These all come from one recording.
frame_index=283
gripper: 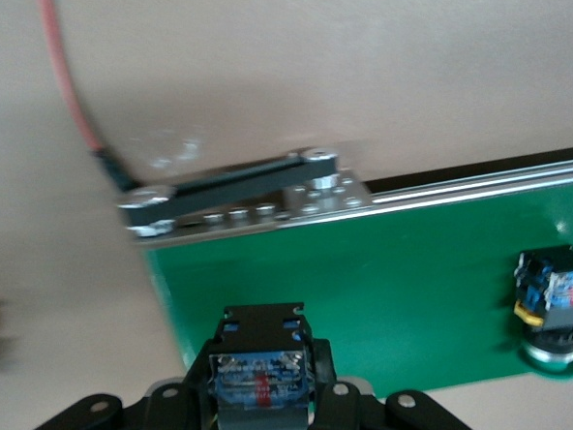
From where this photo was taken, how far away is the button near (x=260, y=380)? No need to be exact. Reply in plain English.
The button near (x=260, y=380) sits 5 in from the camera.
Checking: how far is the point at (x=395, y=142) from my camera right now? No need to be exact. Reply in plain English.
The range from the camera to the point at (x=395, y=142) is 10 in.
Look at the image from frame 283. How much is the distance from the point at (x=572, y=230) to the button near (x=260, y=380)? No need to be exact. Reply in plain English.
Measured point to point, the point at (x=572, y=230) and the button near (x=260, y=380) are 8 in apart.
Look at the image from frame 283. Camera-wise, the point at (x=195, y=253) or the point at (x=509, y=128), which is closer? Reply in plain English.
Between the point at (x=195, y=253) and the point at (x=509, y=128), the lens is nearest to the point at (x=195, y=253).
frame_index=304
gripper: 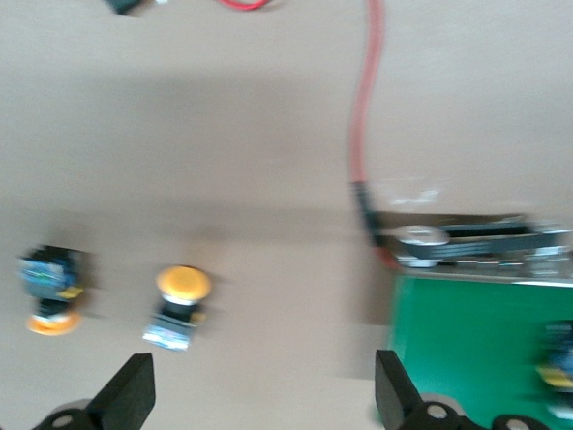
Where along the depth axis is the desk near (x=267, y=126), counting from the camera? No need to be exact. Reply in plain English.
The camera's distance to the desk near (x=267, y=126) comes out to 11 in.
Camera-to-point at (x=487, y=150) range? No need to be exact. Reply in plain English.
The point at (x=487, y=150) sits 11 in from the camera.
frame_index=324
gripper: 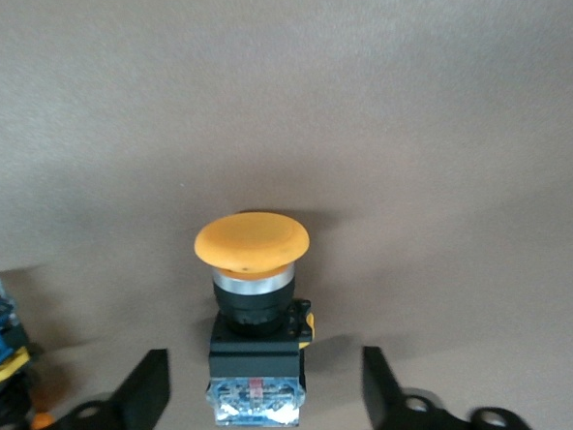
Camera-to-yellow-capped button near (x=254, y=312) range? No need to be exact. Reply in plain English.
Measured from the camera, the yellow-capped button near (x=254, y=312) is 5 in away.
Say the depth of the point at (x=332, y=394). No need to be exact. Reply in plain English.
The distance from the camera to the point at (x=332, y=394) is 7 in.
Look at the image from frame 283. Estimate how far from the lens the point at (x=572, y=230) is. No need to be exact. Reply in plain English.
The distance from the camera to the point at (x=572, y=230) is 9 in.
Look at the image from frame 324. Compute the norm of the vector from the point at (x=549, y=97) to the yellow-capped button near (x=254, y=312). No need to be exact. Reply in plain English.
The direct distance between the point at (x=549, y=97) and the yellow-capped button near (x=254, y=312) works out to 5 in.
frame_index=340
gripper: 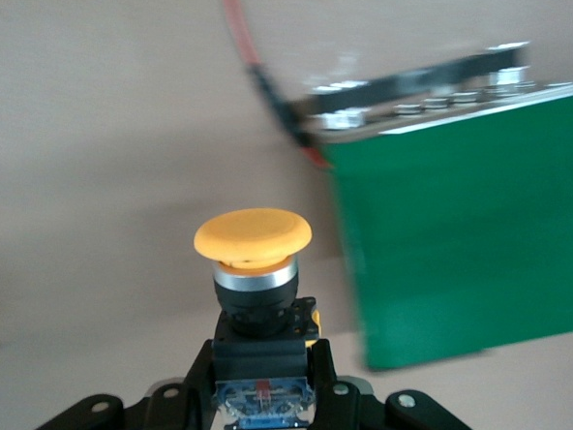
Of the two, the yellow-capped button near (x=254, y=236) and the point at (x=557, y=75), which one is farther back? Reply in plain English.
Given the yellow-capped button near (x=254, y=236) and the point at (x=557, y=75), the farther one from the lens is the point at (x=557, y=75).
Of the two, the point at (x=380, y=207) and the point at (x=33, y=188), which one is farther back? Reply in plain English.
Between the point at (x=380, y=207) and the point at (x=33, y=188), the greater distance from the camera belongs to the point at (x=33, y=188).
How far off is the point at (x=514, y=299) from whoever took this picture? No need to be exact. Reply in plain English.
The camera is separated from the point at (x=514, y=299) by 9 in.
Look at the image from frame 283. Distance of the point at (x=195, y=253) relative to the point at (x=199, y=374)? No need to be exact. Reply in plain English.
The distance separating the point at (x=199, y=374) and the point at (x=195, y=253) is roughly 3 in.
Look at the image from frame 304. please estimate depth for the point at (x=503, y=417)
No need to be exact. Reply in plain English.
Along the camera's viewing axis, the point at (x=503, y=417) is 4 in out.
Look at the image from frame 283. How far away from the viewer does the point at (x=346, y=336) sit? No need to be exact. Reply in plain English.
The point at (x=346, y=336) sits 9 in from the camera.
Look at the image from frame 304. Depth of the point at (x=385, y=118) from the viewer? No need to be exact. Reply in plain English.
The estimated depth of the point at (x=385, y=118) from the camera is 11 in.
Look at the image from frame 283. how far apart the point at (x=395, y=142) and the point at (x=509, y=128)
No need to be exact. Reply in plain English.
Taking depth into account, the point at (x=395, y=142) and the point at (x=509, y=128) are 3 in apart.
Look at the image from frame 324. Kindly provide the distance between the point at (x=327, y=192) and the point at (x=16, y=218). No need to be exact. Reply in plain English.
The distance separating the point at (x=327, y=192) and the point at (x=16, y=218) is roughly 5 in.
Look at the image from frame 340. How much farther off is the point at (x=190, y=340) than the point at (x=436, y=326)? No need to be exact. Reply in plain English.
The range offset of the point at (x=190, y=340) beyond the point at (x=436, y=326) is 3 in.
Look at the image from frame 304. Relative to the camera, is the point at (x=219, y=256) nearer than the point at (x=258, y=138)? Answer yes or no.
no
